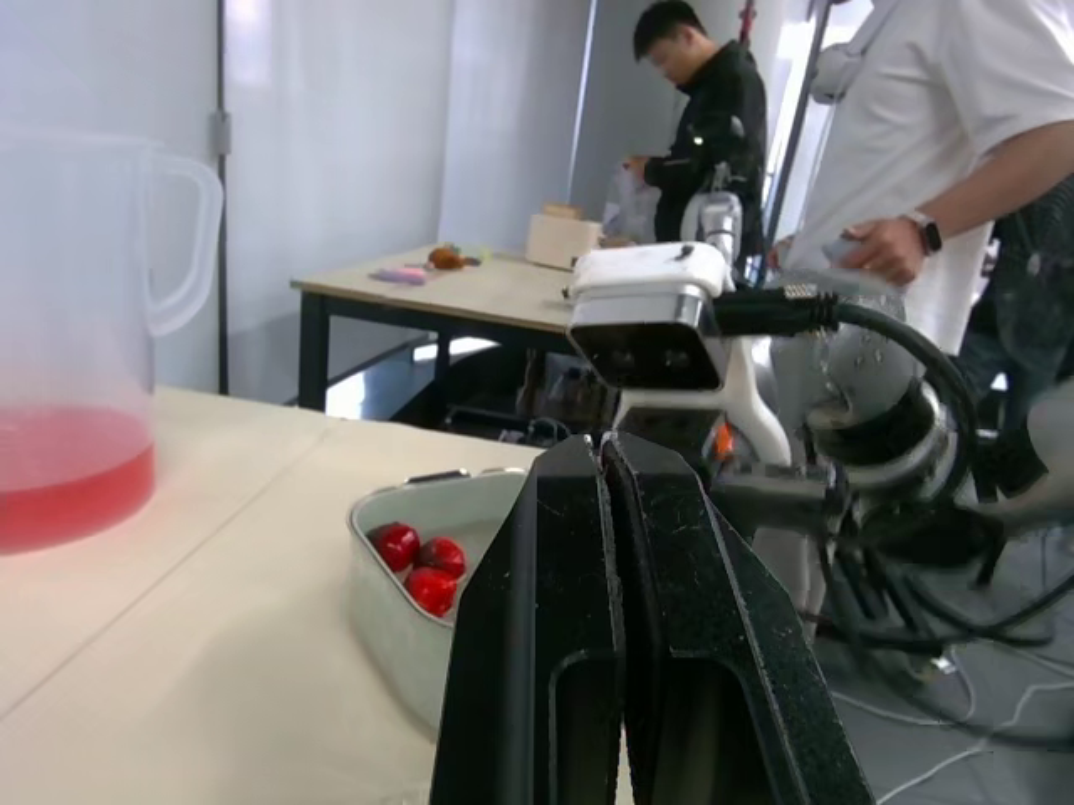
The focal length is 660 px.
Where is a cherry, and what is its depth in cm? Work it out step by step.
Pixel: (396, 540)
Edges: (386, 525), (411, 563)
Size in pixels = sqrt((411 - 386)^2 + (563 - 525)^2) = 45 px
True size ≈ 2.6 cm
Distance = focal length * true size / size in pixels = 660 * 2.6 / 45 = 38.1 cm
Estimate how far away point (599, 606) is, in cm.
6.0
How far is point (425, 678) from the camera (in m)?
0.31
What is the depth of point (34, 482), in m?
0.42
